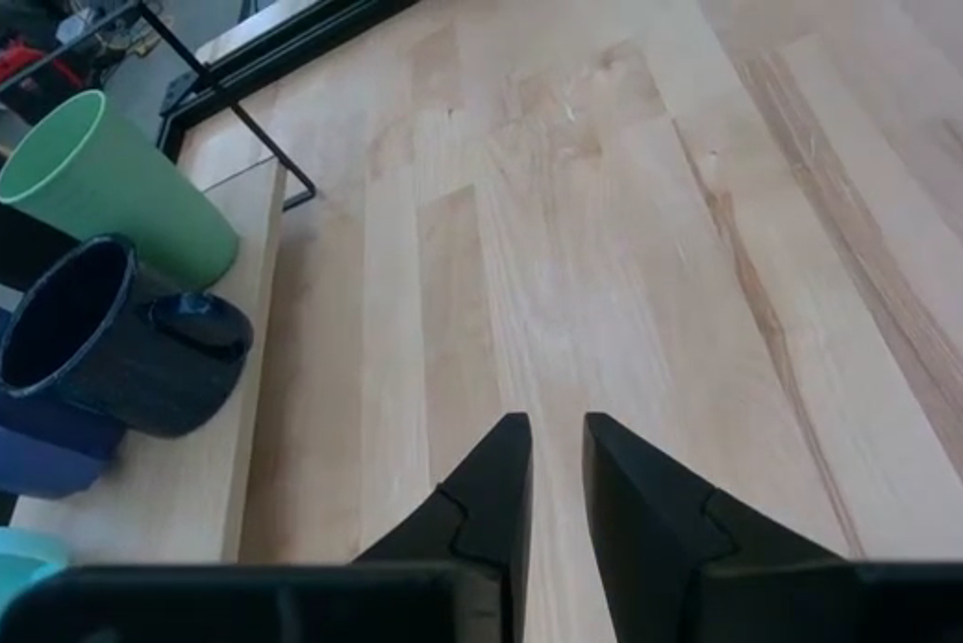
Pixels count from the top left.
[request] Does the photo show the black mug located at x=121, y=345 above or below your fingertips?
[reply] above
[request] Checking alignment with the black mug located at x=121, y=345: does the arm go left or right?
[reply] left
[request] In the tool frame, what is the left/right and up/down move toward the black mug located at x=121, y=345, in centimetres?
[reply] 20.6 cm left; 5.1 cm down
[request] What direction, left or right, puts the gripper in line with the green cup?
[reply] left
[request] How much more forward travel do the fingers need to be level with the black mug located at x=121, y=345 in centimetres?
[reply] approximately 18.8 cm
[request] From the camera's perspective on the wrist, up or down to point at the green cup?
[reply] up
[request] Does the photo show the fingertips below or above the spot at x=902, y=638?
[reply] above
